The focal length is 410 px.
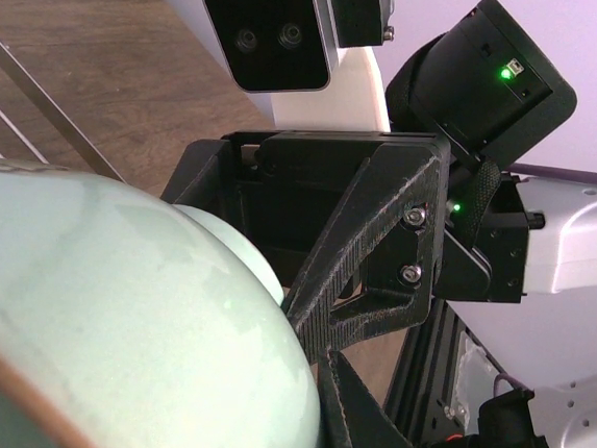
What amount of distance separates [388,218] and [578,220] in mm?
163

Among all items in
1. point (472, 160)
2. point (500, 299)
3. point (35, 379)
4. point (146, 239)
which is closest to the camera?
point (35, 379)

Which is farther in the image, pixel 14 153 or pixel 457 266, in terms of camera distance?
pixel 14 153

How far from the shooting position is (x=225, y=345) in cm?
6.5

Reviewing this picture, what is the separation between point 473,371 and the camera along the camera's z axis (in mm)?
629

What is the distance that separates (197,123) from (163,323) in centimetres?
48.9

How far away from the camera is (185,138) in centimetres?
48.6

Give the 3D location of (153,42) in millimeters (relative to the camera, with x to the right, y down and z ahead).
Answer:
(-196, -246, 548)

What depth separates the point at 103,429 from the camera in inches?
1.90

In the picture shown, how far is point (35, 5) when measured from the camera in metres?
0.439

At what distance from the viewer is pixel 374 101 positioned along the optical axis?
15.9cm

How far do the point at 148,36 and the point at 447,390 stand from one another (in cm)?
62.8

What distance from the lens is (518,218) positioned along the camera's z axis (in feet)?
0.732

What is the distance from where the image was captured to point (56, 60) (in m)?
0.415

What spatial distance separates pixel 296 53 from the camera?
0.466 ft

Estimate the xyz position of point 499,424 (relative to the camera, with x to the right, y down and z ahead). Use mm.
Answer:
(191, 190, 384)

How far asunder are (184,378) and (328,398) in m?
0.025

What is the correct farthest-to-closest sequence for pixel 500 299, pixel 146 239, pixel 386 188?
1. pixel 500 299
2. pixel 386 188
3. pixel 146 239

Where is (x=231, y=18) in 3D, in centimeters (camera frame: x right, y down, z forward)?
(-2.3, -7.1, 14.1)

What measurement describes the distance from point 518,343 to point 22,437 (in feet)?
2.564

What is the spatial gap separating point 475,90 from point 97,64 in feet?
1.382

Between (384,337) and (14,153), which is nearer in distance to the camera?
(14,153)

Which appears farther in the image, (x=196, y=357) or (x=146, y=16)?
(x=146, y=16)
